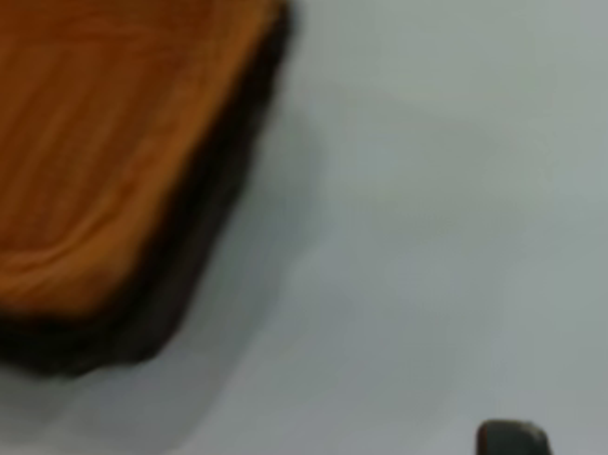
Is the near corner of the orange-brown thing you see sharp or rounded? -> Rounded
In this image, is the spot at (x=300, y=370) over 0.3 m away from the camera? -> yes
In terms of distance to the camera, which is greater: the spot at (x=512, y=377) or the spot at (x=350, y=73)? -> the spot at (x=350, y=73)
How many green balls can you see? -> None
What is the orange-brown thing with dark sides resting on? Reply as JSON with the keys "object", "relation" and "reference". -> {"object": "orange-brown thing with dark sides", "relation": "on", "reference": "pale grey-white surface"}
